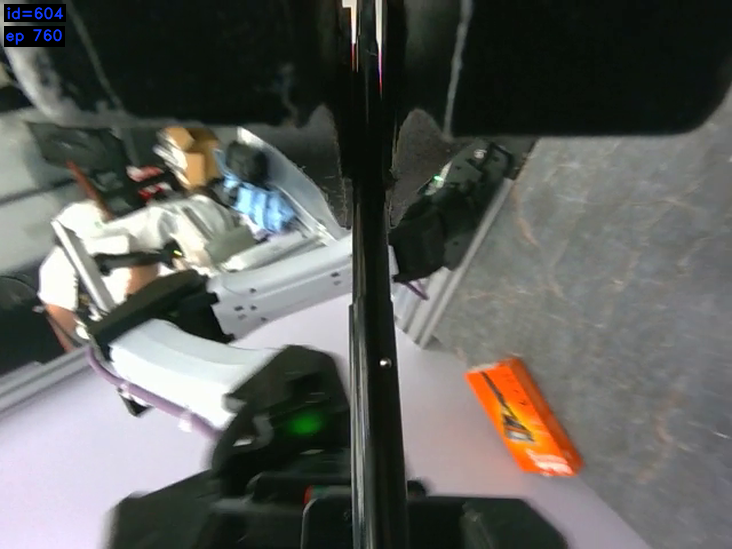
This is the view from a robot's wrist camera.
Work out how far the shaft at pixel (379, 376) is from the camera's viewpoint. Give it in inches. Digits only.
3.2
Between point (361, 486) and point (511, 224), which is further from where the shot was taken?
point (511, 224)
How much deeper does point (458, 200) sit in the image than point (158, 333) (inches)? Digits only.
6.4
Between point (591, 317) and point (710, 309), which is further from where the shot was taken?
point (591, 317)
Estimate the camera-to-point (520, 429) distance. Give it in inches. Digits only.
25.8
